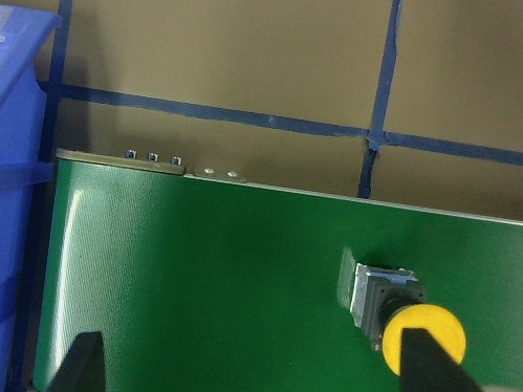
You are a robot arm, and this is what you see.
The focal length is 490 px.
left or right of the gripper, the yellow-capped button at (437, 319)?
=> Right.
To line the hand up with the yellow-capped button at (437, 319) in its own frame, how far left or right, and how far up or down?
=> Right by 3.9 inches, down by 1.0 inches.
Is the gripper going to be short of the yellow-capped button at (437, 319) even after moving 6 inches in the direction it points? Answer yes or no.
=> No
